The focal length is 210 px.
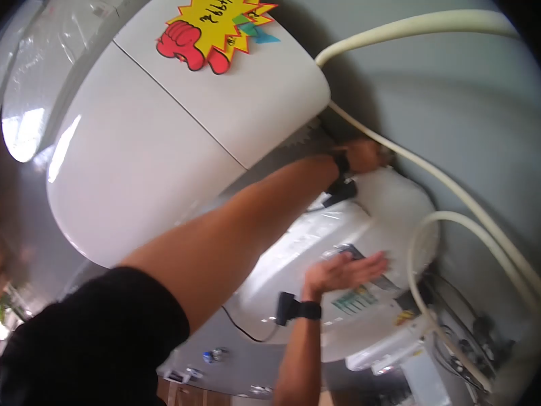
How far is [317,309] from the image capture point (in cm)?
37.6

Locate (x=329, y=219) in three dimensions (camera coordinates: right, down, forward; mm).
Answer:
(117, 31, 399)

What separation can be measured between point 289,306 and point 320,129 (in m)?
0.631

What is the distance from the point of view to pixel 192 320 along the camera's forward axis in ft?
0.447

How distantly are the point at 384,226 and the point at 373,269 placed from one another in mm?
105

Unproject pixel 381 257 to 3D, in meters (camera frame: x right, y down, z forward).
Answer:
(0.236, 0.111, 0.384)

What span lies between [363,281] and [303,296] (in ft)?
0.477

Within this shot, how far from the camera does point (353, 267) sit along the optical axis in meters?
0.386

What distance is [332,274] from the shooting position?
15.41 inches

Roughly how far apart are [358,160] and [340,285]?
26.6 cm

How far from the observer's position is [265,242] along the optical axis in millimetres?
238

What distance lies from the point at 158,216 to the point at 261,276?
266 millimetres

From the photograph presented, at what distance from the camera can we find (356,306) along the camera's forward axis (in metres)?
0.521

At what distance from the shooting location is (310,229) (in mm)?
413

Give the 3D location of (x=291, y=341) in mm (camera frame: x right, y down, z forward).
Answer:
(45, 262, 333)

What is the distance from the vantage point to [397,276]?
423 millimetres

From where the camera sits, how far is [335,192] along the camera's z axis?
0.353 m
